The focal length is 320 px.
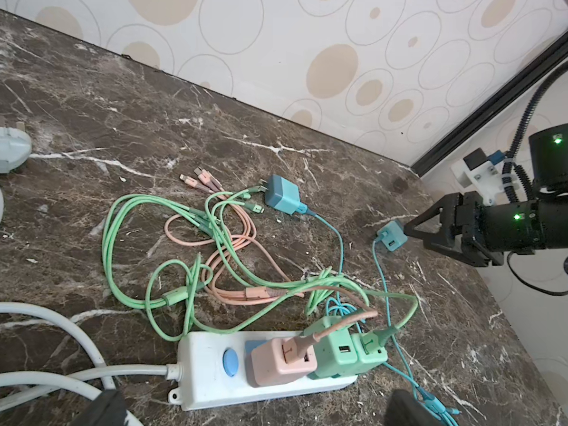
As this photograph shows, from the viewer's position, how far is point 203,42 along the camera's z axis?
0.519 m

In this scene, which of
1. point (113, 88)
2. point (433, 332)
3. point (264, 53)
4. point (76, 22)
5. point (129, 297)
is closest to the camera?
point (129, 297)

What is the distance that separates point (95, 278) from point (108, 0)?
1.241 ft

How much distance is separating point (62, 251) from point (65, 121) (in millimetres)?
153

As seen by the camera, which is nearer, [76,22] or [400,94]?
[76,22]

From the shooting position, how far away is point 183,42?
507 mm

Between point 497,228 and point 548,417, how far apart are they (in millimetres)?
376

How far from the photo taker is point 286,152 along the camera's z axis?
0.562 m

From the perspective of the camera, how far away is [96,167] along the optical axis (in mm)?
321

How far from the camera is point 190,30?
1.637 ft

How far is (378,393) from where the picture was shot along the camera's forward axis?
0.375 m

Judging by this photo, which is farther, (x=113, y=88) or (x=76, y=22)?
(x=76, y=22)

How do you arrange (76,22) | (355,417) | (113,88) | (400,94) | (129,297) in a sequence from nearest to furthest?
(129,297), (355,417), (113,88), (76,22), (400,94)

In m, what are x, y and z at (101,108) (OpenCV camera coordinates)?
(-0.223, -0.118, 0.372)

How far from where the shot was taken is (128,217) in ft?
1.021

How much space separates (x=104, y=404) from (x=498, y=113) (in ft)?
3.184

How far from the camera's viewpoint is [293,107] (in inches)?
26.63

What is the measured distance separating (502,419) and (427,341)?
0.149 metres

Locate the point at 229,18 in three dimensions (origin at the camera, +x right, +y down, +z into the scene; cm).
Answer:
(-8.9, -28.4, 50.8)

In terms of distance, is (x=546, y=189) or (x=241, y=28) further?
(x=241, y=28)

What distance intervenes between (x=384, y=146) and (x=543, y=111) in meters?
0.325

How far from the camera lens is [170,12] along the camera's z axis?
18.52 inches

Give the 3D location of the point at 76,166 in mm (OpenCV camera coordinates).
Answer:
(-213, -44, 308)
